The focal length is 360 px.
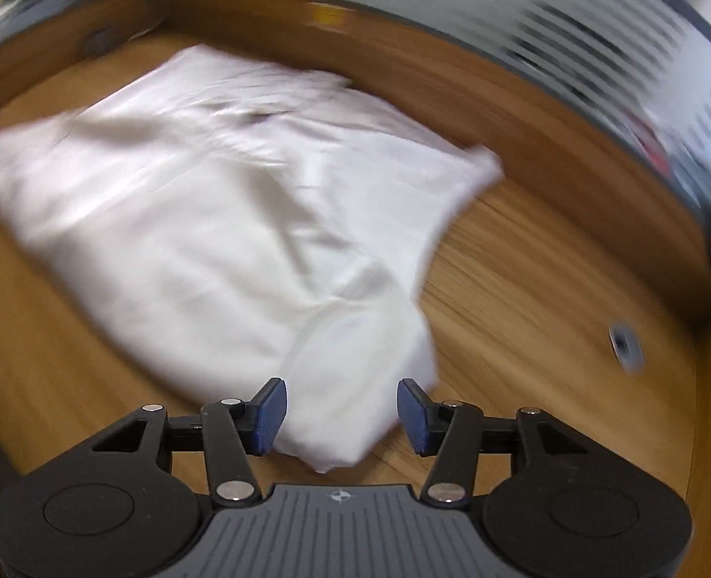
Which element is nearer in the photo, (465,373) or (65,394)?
(65,394)

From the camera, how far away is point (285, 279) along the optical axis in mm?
274

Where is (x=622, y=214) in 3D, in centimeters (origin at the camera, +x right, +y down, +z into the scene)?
(35.4, -10.1, 37.8)

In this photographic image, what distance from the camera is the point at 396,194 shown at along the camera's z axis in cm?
35.4

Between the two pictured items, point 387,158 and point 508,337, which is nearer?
point 508,337

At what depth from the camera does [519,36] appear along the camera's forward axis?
328mm

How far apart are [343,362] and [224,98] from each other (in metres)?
0.384

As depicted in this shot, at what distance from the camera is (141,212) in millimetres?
281

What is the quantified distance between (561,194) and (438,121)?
0.196 m

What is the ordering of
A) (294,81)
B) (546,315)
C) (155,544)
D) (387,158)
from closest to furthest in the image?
1. (155,544)
2. (546,315)
3. (387,158)
4. (294,81)

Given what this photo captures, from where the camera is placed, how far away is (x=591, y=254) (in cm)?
39.2

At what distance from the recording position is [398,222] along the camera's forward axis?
33.2cm

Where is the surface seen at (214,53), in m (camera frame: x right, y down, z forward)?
(-0.239, -0.414, 0.500)

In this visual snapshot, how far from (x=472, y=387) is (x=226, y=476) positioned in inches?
9.32

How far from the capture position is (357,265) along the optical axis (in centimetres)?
29.3

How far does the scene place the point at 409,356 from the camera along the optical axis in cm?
24.2

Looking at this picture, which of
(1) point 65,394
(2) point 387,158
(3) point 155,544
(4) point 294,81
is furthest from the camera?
(4) point 294,81

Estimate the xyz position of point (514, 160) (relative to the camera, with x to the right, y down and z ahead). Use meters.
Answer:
(0.213, -0.173, 0.431)

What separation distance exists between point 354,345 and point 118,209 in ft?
0.810

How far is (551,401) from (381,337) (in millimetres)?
164

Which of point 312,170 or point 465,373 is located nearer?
point 465,373

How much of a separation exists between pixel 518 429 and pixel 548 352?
0.831ft

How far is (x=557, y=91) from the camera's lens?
1.126 feet
